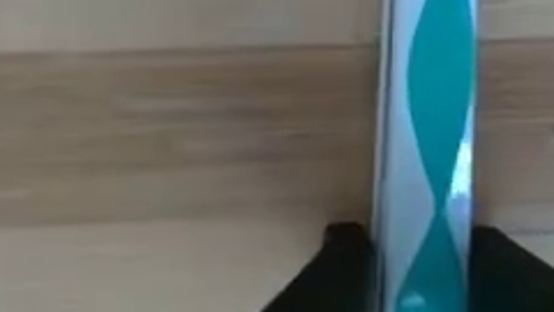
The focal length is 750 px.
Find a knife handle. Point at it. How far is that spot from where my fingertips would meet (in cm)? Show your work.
Where the fingertips would meet: at (412, 253), depth ≈ 11.0 cm
Knife handle: at (430, 47), depth ≈ 8.4 cm
Ahead = object depth - fingertip depth = 8.4 - 11.0 = -2.6 cm
Right of the fingertips ≈ 0.0 cm
Down from the fingertips ≈ -2.8 cm
Distance = √(ahead² + right² + down²) = √((-2.6)² + 0.0² + (-2.8)²) = 3.8 cm
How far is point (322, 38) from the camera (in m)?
0.086
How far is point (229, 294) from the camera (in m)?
0.102
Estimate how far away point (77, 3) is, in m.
0.082
